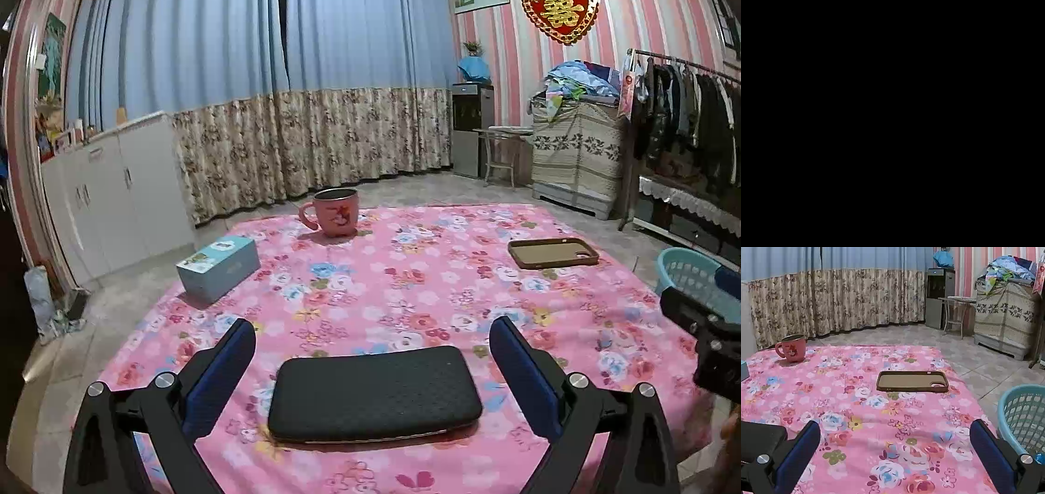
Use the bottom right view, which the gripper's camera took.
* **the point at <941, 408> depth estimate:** 1 foot.
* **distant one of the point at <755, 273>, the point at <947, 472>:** The point at <755, 273>.
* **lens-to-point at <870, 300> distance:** 9 feet.
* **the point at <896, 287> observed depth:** 9 feet.
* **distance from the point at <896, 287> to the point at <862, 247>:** 3 feet.
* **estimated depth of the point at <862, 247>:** 7 feet.
